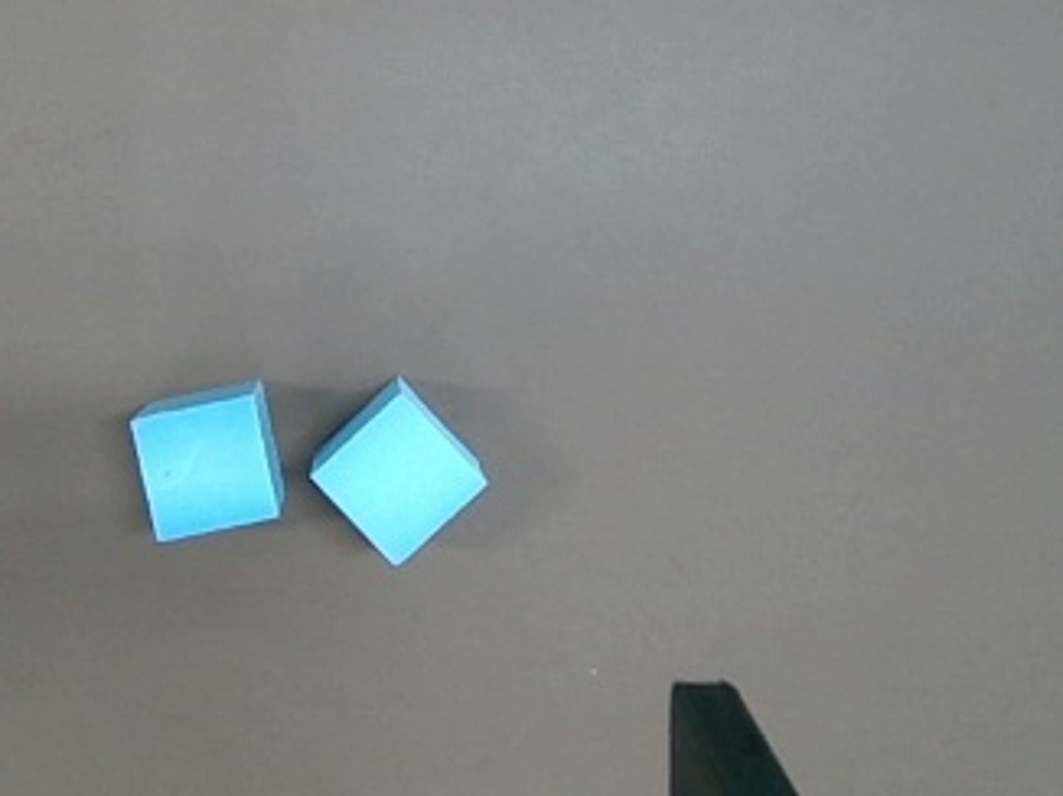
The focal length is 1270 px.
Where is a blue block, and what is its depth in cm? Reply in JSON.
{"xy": [392, 471], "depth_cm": 60.4}
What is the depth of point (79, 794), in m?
0.66
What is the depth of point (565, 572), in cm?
65.4
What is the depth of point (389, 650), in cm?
65.5
